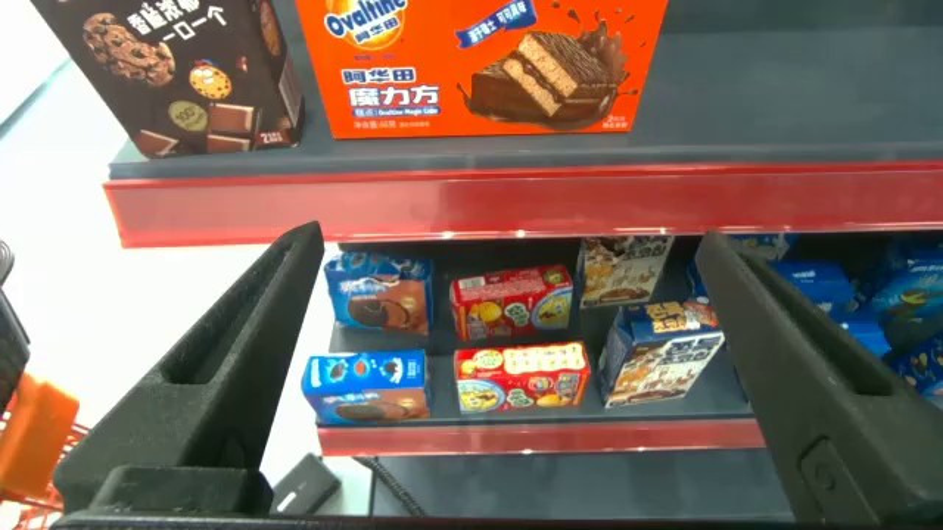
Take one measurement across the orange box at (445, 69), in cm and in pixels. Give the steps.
Actual span: about 14.4 cm
Edge pixels: (317, 69), (649, 69)
Apparent span = 649 - 317 = 332 px
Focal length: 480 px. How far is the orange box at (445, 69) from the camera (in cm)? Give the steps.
Distance from the camera = focal length * actual span / apparent span = 480 * 14.4 / 332 = 20.8 cm
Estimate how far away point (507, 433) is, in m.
0.531
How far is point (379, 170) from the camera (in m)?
0.236
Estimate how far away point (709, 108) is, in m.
0.281
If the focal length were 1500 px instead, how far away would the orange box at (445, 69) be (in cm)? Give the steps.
Distance from the camera = focal length * actual span / apparent span = 1500 * 14.4 / 332 = 65.1 cm
